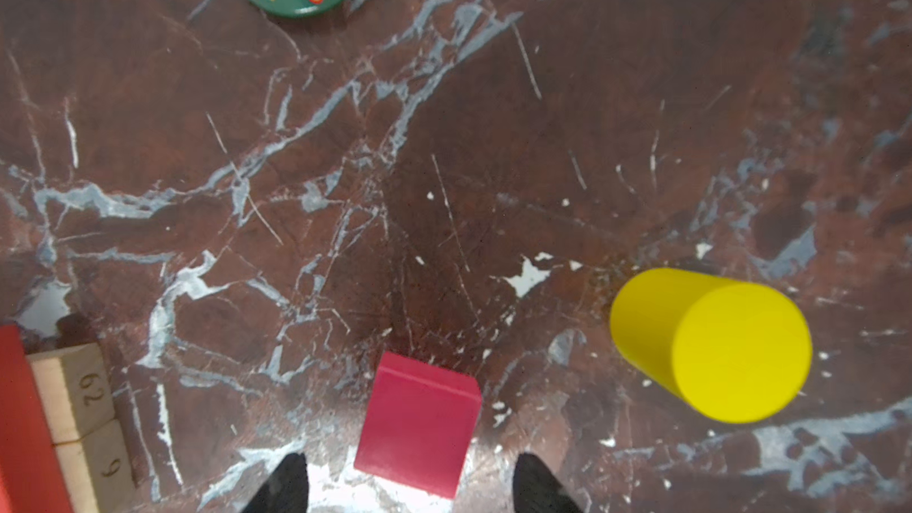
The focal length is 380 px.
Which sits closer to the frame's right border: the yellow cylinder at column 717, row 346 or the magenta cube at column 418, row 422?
the yellow cylinder
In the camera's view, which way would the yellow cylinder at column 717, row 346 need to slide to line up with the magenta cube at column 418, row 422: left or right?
left
